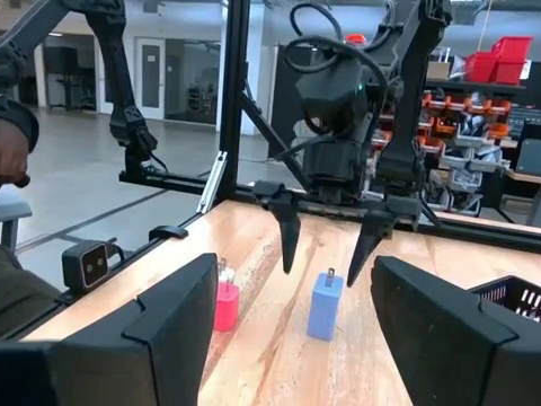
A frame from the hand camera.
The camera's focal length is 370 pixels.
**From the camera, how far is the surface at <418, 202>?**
roughly 38.0 cm

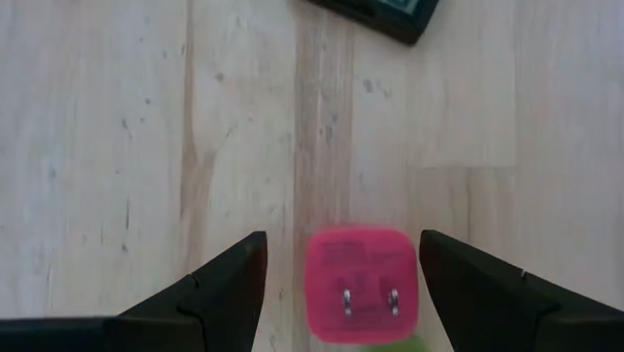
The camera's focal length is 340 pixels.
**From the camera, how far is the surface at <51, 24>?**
roughly 14.6 cm

